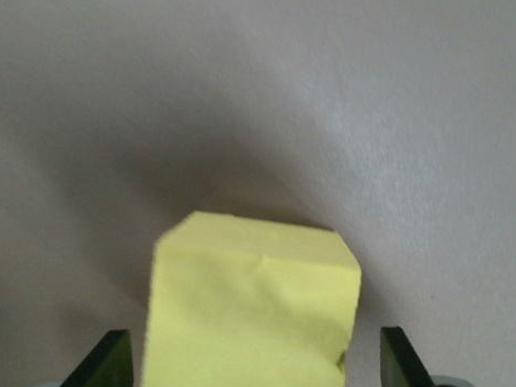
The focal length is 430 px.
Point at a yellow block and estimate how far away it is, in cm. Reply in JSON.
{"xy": [254, 300], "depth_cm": 12.0}
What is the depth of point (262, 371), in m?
0.12
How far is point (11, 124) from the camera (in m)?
0.17
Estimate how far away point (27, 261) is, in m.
0.18
